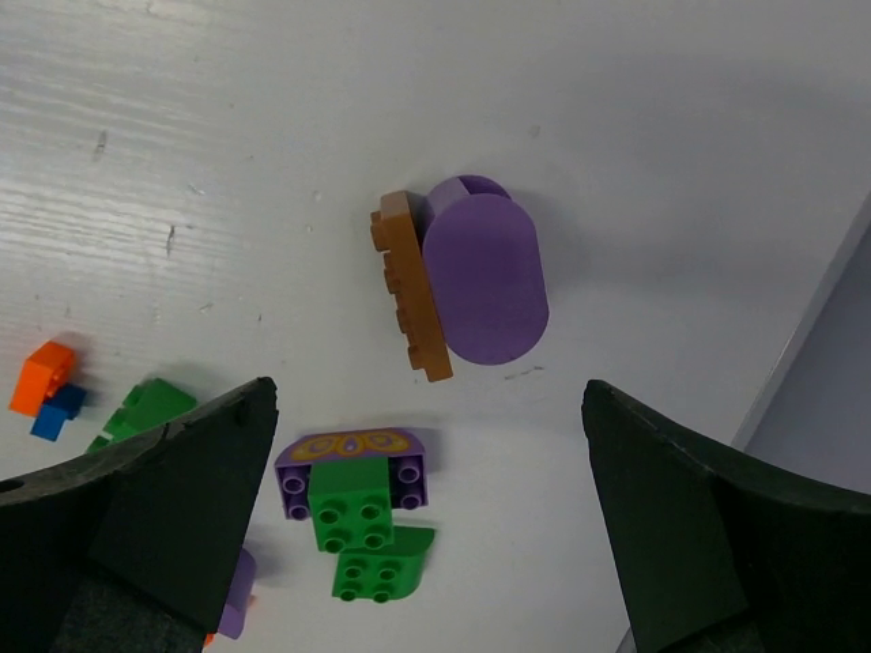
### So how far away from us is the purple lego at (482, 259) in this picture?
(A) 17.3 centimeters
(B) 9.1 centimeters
(A) 17.3 centimeters

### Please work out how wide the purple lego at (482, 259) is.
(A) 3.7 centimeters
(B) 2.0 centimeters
(A) 3.7 centimeters

